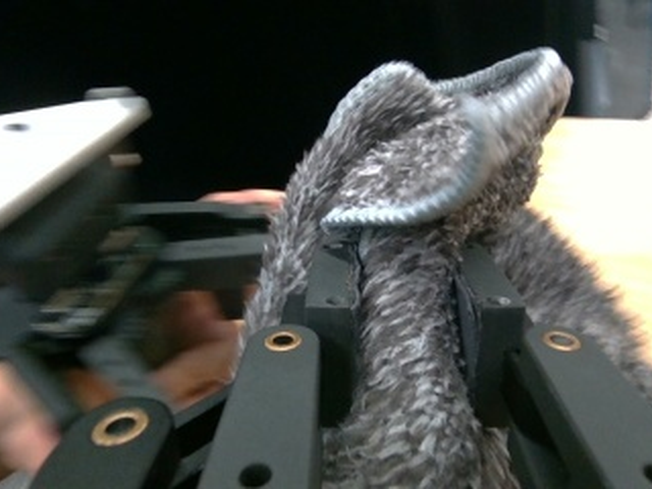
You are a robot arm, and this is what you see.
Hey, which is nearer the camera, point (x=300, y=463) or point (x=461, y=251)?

point (x=300, y=463)

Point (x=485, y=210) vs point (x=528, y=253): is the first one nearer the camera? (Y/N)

Y

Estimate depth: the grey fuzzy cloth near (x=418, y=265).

around 0.085 m

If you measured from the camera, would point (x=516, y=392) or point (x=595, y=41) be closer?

point (x=516, y=392)

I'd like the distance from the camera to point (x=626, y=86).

around 1.521 m

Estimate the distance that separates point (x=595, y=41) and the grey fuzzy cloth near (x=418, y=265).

around 1.522 m

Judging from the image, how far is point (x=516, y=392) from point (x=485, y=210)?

around 0.041 m

